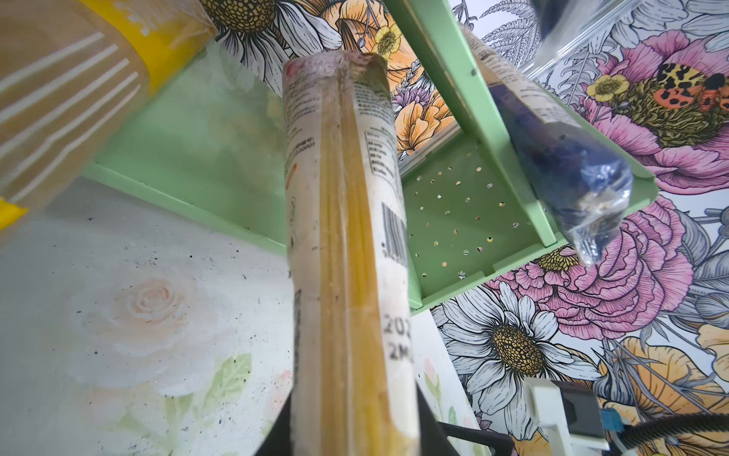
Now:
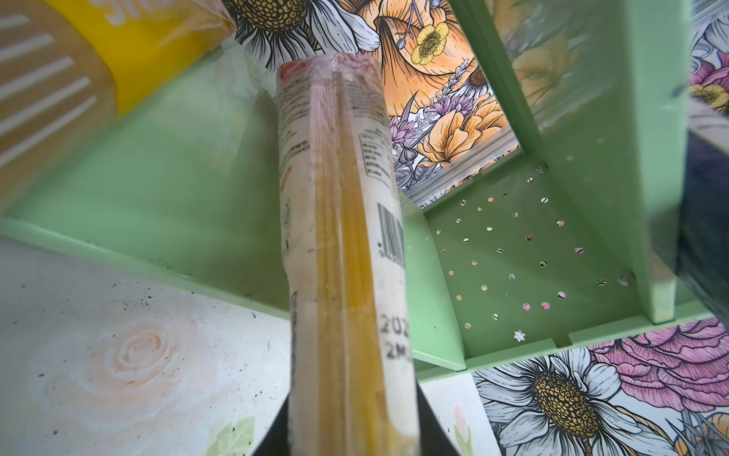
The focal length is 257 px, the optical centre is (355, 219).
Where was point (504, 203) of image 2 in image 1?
[450, 175]
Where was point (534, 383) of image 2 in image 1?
[492, 336]
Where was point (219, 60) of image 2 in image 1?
[205, 58]
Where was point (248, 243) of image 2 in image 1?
[243, 195]
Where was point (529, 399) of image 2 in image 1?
[489, 350]
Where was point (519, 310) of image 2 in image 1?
[460, 256]
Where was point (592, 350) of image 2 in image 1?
[536, 301]
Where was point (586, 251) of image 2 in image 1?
[506, 204]
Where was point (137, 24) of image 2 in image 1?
[156, 34]
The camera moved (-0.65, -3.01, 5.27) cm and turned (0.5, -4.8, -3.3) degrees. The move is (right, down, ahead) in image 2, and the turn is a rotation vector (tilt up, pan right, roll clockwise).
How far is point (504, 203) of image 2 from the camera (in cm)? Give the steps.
In image 1: (450, 175)
Lens distortion: small
Corrected for the turn = (450, 175) rotated by (-0.5, 4.8, 3.3) degrees = (478, 182)
Parallax in x = 478 - 504 = -26 px
Pixels from centre = 478 - 355 = 123 px
Depth = (focal length * move right - pixels from centre * move ahead) / parallax = (257 * (-0.65) - 123 * 5.27) / (-26) = (-167.05 - 648.21) / (-26) = -815.26 / (-26) = 31.4 cm
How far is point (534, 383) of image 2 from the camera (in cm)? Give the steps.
In image 1: (492, 336)
Lens distortion: small, but non-square pixels can throw off triangulation
Depth by eye ~ 52.6 cm
